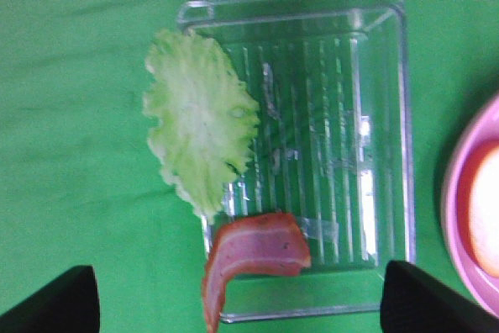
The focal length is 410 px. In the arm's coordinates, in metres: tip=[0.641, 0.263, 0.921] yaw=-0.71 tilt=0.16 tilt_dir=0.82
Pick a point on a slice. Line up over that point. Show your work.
Slice: at (266, 244)
Spot straight below the gripper: (233, 176)
Error right in the image ≈ 0.025 m
Error up in the image ≈ -0.051 m
Image right, in the arm's axes = (cos(yaw), sin(yaw)) = (cos(-0.71), sin(-0.71)) = (0.758, -0.652)
Image up, in the arm's axes = (-sin(yaw), cos(yaw)) = (0.652, 0.758)
Move = error right × image right + error up × image up = 0.025 × (0.758, -0.652) + (-0.051) × (0.652, 0.758) = (-0.014, -0.055) m
Target = tip + move = (0.641, 0.263) + (-0.014, -0.055) = (0.627, 0.208) m
Length of the move = √((-0.014)² + (-0.055)²) = 0.057 m
Already lined up (within 0.02 m)? 0.057 ≥ 0.02, so no
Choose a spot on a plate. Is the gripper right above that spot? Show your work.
Plate: at (490, 125)
Spot straight below the gripper: (233, 176)
Error right in the image ≈ 0.177 m
Error up in the image ≈ 0.039 m
Image right, in the arm's axes = (cos(yaw), sin(yaw)) = (cos(-0.71), sin(-0.71)) = (0.758, -0.652)
Image up, in the arm's axes = (-sin(yaw), cos(yaw)) = (0.652, 0.758)
Move = error right × image right + error up × image up = 0.177 × (0.758, -0.652) + 0.039 × (0.652, 0.758) = (0.160, -0.086) m
Target = tip + move = (0.641, 0.263) + (0.160, -0.086) = (0.801, 0.177) m
Length of the move = √(0.160² + (-0.086)²) = 0.182 m
Lined up (within 0.02 m)? 0.182 ≥ 0.02, so no
